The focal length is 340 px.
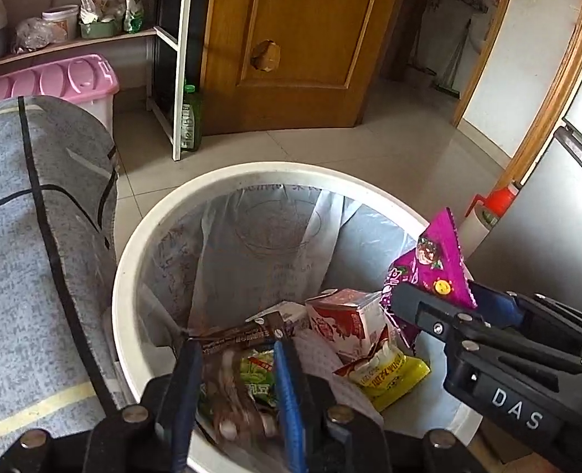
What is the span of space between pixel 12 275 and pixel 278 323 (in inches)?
7.86

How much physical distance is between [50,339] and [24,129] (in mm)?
228

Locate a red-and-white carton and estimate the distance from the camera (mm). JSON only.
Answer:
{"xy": [345, 323], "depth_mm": 261}

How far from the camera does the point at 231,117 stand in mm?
1203

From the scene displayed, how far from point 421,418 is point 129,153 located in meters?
1.141

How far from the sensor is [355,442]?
0.064 metres

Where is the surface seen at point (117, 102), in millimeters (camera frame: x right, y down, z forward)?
(-665, -553, 1158)

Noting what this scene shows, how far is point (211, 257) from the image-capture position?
264 mm

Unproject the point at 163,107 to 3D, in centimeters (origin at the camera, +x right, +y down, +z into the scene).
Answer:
(-45.2, -48.5, 113.5)

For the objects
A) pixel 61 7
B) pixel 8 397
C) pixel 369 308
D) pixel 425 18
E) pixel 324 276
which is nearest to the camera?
pixel 8 397

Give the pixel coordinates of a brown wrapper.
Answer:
[240, 417]

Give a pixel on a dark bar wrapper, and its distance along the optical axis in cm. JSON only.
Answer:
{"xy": [240, 337], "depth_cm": 25.1}

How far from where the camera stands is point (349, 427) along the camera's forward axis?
0.070 meters

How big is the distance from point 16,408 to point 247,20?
1.168 metres

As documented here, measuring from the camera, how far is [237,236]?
0.275 meters

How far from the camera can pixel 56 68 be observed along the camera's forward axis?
764 millimetres

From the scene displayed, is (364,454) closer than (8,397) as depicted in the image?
Yes

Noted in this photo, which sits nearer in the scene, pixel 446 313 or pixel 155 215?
pixel 446 313

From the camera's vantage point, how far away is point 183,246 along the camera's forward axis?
0.757 ft

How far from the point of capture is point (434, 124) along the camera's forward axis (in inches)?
81.82
